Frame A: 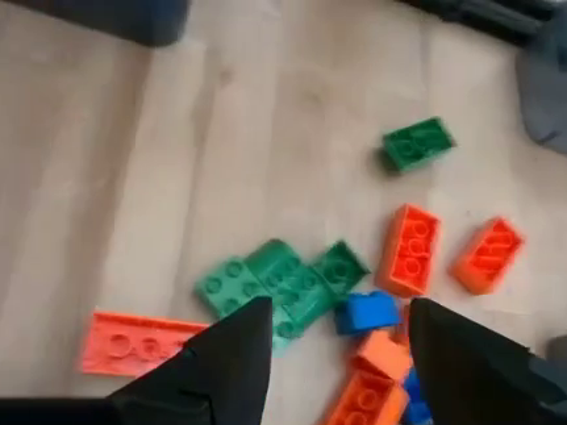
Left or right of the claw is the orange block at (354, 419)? right
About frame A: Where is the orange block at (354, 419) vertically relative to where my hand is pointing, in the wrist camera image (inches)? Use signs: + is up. -5.5
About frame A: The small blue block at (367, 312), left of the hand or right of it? right
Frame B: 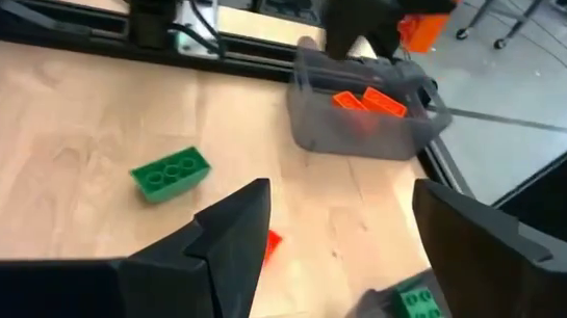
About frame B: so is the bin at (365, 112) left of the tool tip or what nope
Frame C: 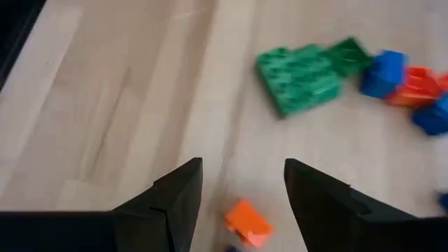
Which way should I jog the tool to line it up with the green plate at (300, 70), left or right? right
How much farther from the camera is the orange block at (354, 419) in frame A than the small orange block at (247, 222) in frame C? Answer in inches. 3.7
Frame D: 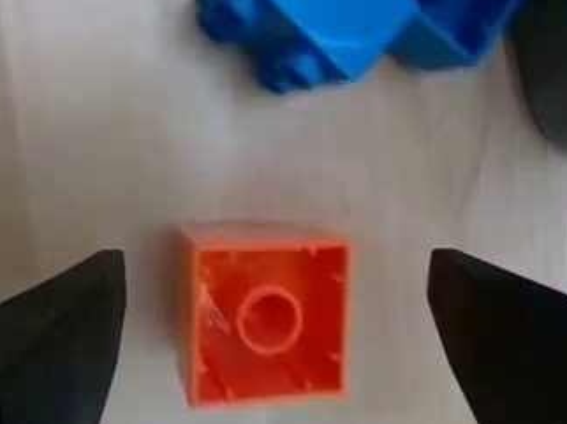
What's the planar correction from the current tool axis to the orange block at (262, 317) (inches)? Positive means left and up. (+0.1, -0.5)
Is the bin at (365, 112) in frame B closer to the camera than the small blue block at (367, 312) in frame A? nope
